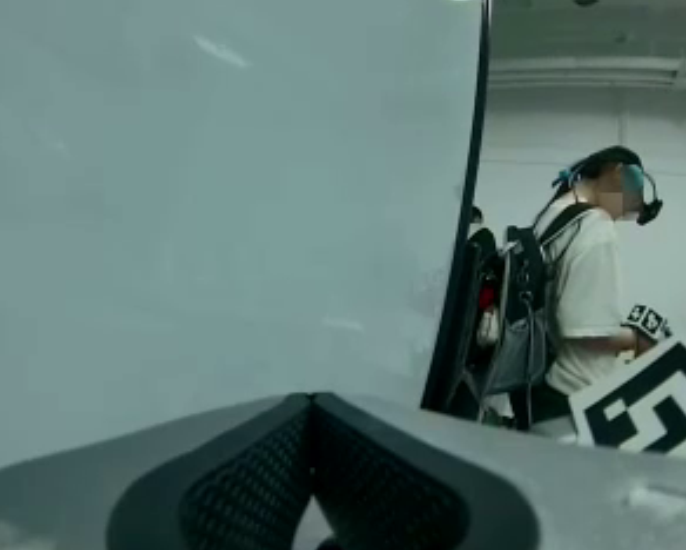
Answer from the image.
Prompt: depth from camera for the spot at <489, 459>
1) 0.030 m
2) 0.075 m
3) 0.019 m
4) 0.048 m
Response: 2

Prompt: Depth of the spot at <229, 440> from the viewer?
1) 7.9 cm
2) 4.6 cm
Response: 1

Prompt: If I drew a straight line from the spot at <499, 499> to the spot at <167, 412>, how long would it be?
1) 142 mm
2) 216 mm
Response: 1

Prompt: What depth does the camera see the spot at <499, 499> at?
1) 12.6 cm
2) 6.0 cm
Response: 2

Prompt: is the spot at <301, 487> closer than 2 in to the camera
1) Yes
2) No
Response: 2

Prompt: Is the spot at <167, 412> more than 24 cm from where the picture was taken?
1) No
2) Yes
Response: 1

